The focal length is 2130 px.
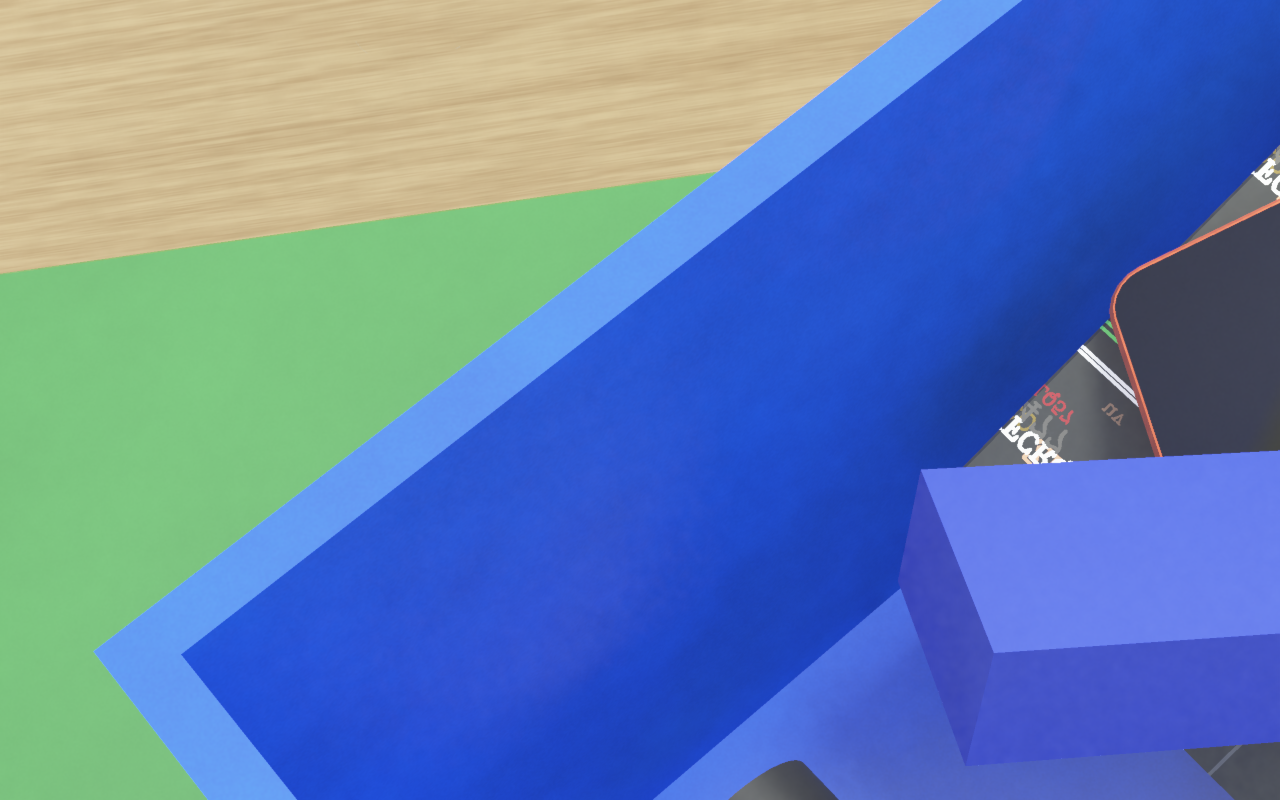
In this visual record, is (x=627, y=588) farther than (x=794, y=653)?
No

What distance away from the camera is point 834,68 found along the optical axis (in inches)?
45.49

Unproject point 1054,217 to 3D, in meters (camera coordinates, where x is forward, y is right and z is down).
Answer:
(0.493, 0.096, -0.042)

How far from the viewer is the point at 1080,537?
1.294 feet

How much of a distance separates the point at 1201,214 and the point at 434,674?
0.811 feet

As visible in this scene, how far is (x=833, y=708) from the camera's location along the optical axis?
0.57 meters

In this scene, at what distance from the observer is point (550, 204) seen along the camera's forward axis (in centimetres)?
67.5

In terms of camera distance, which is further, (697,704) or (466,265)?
(466,265)

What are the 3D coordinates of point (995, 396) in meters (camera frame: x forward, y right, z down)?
(0.543, 0.090, -0.001)

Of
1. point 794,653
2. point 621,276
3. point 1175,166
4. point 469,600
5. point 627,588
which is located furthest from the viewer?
point 794,653

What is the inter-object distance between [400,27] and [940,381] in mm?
644

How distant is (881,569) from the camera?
1.871 feet

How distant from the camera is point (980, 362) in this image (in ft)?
1.71

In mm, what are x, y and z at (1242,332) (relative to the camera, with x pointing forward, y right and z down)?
(455, 128, -14)

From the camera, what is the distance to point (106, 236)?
4.035ft

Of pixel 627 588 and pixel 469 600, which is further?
pixel 627 588

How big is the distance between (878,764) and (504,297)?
0.624 feet

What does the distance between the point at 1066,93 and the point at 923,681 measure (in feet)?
0.61

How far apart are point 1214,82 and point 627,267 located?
0.604 ft

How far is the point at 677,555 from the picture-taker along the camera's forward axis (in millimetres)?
475

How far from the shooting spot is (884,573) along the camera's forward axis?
1.883ft

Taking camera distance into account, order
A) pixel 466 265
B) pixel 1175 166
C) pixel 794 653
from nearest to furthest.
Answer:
pixel 1175 166 → pixel 794 653 → pixel 466 265

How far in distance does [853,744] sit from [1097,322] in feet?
0.42
